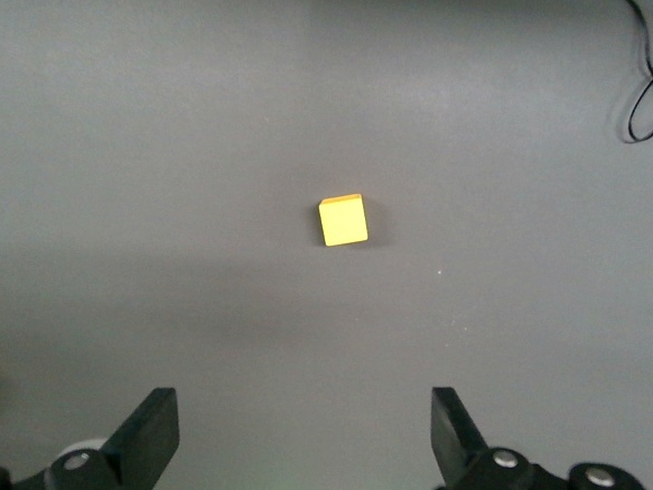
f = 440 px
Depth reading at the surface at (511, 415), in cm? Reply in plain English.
The z-distance from the camera to the surface at (511, 415) is 60.0 centimeters.
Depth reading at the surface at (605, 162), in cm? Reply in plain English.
The z-distance from the camera to the surface at (605, 162) is 52.4 centimeters.
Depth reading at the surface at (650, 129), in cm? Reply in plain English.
The z-distance from the camera to the surface at (650, 129) is 51.3 centimeters.
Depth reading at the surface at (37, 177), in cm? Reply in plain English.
The z-distance from the camera to the surface at (37, 177) is 56.2 centimeters.
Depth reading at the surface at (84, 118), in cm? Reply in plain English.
The z-distance from the camera to the surface at (84, 118) is 54.3 centimeters.
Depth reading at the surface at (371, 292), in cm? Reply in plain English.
The z-distance from the camera to the surface at (371, 292) is 57.3 centimeters.
